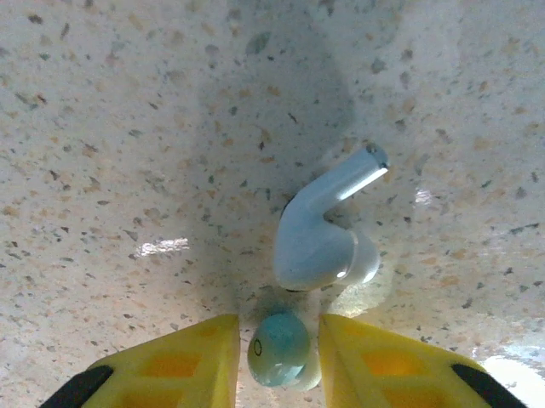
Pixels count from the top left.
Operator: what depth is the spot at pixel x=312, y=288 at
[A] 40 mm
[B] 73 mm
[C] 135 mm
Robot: B
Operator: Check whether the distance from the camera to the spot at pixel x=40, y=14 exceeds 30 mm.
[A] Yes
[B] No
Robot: A
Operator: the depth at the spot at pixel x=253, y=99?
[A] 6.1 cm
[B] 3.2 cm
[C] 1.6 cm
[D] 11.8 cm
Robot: A
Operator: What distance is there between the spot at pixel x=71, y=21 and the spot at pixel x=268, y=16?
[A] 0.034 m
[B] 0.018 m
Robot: A
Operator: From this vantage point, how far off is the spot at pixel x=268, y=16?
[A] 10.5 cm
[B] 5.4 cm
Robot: B
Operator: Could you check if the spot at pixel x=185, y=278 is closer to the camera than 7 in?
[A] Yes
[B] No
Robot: A
